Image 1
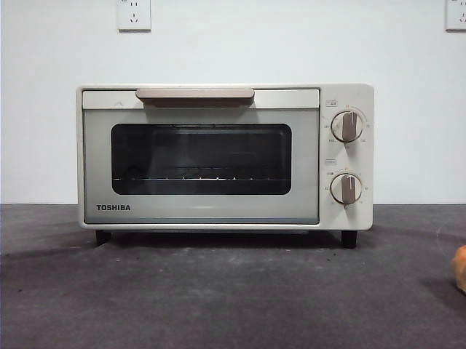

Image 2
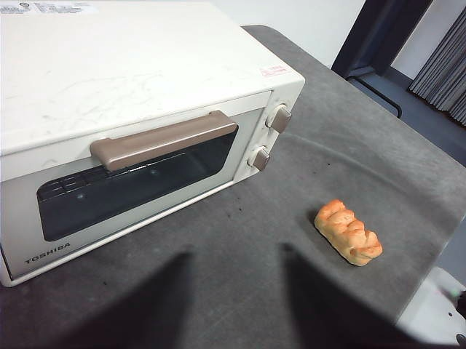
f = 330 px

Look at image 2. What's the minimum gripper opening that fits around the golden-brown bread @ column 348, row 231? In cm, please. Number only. 6.0
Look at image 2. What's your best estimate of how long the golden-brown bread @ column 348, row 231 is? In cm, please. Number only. 10.6
